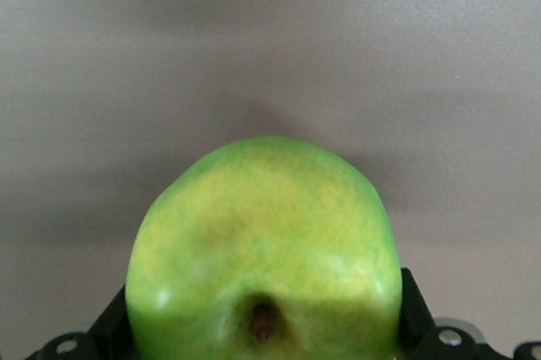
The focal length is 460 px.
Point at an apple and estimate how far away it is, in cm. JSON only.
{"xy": [264, 281], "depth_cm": 11.2}
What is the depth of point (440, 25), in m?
0.21
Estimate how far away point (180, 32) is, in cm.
21.1
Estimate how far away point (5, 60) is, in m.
0.22
